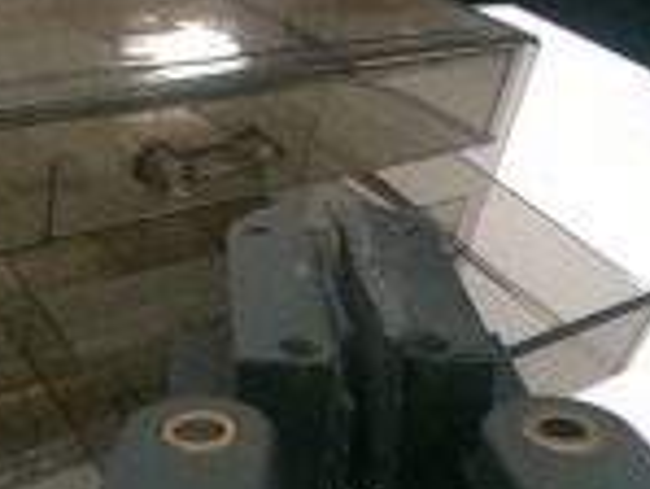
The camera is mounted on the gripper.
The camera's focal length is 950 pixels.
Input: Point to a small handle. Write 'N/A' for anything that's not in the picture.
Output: column 207, row 159
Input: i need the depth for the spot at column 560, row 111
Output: 56.2 centimetres
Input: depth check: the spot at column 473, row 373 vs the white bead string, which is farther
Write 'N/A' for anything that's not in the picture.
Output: N/A
